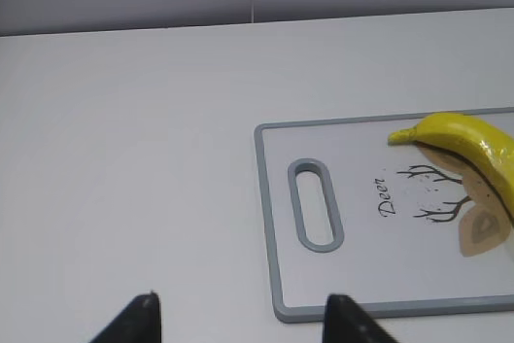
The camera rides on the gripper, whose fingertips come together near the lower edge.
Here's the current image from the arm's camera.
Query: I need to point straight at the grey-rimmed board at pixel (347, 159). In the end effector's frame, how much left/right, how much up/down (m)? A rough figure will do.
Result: 0.11 m right and 0.05 m down
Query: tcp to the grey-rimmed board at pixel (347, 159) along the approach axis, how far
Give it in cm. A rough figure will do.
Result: 36 cm
